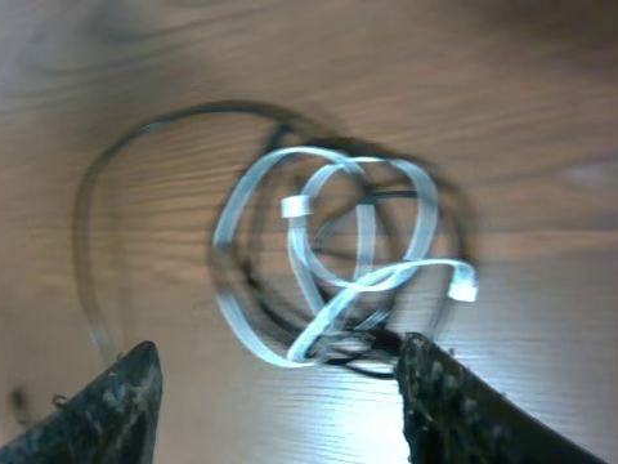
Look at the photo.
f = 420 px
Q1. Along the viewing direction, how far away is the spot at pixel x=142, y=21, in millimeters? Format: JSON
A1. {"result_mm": 353}

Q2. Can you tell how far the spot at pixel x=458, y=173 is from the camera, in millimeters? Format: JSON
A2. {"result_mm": 263}

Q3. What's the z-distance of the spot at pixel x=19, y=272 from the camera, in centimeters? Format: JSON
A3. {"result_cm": 43.9}

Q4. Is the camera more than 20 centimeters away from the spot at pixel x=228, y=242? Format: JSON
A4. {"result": true}

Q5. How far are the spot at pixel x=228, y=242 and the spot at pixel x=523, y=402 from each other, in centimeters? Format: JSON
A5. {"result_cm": 22.3}

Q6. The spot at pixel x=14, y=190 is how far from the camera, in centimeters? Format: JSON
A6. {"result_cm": 43.6}

